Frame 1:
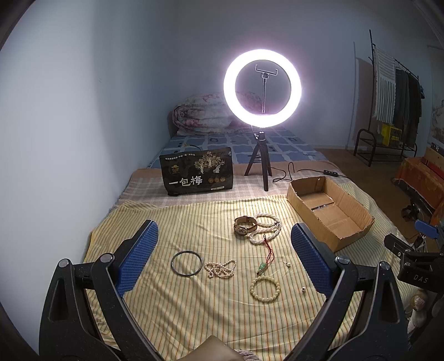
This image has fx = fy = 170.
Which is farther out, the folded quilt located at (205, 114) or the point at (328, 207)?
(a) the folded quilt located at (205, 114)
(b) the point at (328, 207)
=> a
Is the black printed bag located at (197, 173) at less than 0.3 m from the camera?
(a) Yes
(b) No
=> b
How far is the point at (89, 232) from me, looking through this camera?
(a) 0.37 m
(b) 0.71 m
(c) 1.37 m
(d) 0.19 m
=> a
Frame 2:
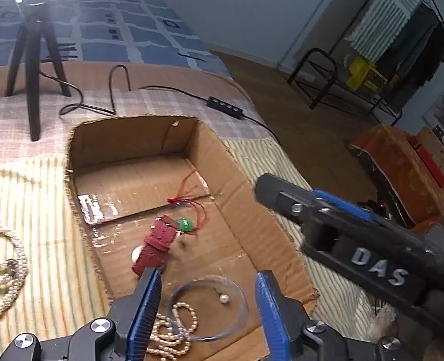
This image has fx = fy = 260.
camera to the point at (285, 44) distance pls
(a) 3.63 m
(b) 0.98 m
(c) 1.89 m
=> c
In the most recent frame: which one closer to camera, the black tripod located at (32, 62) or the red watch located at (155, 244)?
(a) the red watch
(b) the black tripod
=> a
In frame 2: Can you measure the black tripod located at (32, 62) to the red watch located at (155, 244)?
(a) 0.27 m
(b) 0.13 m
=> a
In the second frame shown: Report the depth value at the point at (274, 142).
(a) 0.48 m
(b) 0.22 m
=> a
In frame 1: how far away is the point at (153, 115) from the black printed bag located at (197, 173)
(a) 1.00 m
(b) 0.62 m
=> b
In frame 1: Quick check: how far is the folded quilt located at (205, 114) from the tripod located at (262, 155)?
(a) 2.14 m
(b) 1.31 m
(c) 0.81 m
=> c
